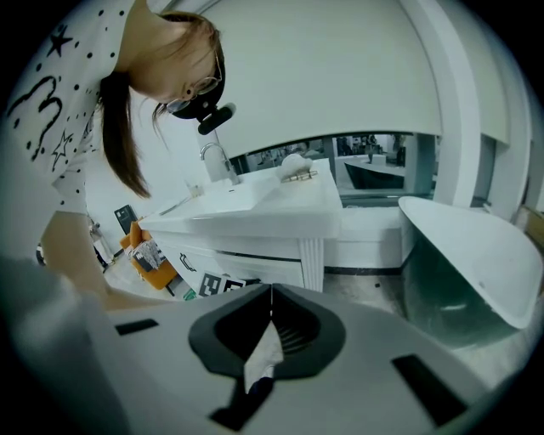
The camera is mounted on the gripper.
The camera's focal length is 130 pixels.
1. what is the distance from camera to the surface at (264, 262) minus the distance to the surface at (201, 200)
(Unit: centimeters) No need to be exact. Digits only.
-36
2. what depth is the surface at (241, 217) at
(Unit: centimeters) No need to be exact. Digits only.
24
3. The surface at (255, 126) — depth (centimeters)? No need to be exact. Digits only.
74
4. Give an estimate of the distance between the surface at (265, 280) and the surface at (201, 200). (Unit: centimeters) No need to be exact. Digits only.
60
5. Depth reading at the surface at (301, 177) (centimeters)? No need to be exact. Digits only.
51
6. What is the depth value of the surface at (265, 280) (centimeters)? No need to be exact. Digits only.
38
